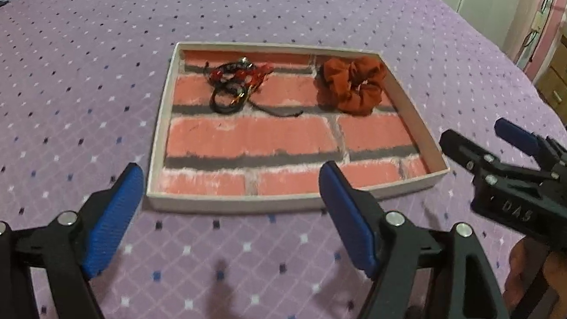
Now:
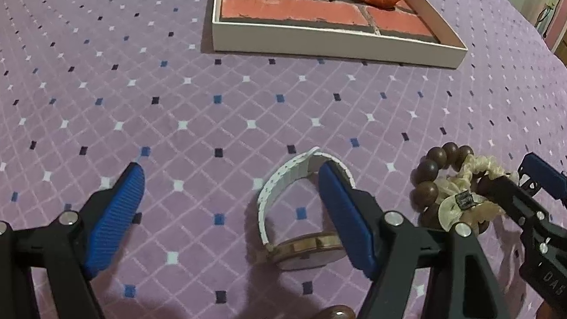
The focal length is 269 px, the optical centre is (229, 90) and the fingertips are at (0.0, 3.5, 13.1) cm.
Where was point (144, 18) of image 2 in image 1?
[87, 148]
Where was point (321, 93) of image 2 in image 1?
[265, 265]
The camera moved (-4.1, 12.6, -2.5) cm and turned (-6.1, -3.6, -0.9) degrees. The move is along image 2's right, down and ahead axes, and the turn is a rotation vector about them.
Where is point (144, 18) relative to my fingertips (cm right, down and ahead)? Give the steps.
Match in image 1: (87, 148)
Lens distortion: too large to triangulate
Estimated depth ≈ 31.7 cm
Right of the camera ≈ -10.7 cm
Down from the camera ≈ -9.0 cm
Offset = (right, down, depth) - fingertips = (-10.7, -9.0, 31.7) - (0.0, 3.5, 13.1) = (-10.7, -12.5, 18.6) cm
Between the fingers? no
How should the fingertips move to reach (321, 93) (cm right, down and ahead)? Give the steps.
Match in image 1: (265, 265)
Lens distortion: too large to triangulate
Estimated depth ≈ 23.1 cm
Right of the camera ≈ 8.2 cm
Down from the camera ≈ 0.3 cm
Offset = (right, down, depth) - fingertips = (8.2, 0.3, 23.1) - (0.0, 3.5, 13.1) = (8.2, -3.2, 10.0) cm
Between the fingers? no
